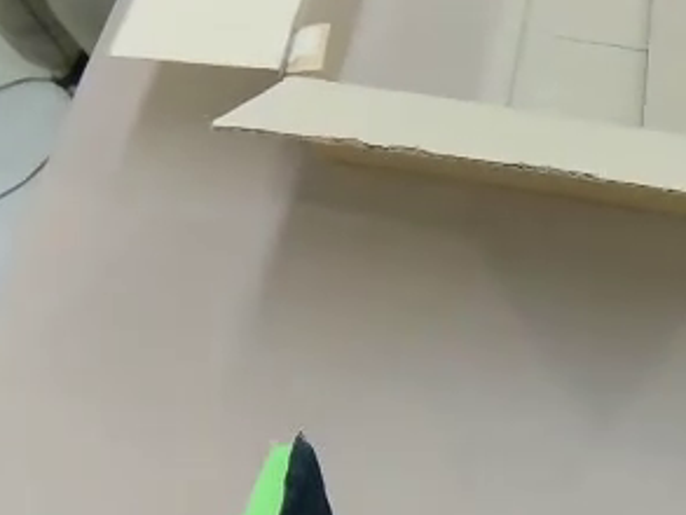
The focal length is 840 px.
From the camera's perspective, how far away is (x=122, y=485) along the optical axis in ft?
1.72

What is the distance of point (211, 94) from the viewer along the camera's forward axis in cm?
61.0

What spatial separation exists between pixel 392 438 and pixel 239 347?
11.4 centimetres

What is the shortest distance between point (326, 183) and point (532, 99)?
0.16m

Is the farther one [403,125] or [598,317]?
[598,317]

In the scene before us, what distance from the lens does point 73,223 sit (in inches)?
23.18

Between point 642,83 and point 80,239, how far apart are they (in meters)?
0.42

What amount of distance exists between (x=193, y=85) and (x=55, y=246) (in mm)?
155

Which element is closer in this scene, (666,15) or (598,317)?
(598,317)

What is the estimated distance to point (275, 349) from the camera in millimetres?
540

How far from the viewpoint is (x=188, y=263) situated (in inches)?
22.34

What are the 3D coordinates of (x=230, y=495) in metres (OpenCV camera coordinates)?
(-0.073, 0.147, 0.513)

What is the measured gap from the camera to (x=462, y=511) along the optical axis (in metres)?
0.49

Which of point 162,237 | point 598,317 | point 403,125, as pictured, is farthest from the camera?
point 162,237

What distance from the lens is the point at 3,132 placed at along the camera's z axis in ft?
5.41

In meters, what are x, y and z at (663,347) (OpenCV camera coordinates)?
(0.201, 0.059, 0.505)

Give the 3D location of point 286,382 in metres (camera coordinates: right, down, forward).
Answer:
(-0.037, 0.079, 0.532)

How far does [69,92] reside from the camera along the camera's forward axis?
5.439 ft

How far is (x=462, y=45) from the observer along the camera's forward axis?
1.957 ft

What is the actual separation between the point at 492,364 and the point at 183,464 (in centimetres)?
20.6

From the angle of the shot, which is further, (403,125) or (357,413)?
(357,413)

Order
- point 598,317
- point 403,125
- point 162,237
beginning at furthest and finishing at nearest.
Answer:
point 162,237
point 598,317
point 403,125

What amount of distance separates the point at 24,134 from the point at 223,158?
1207mm
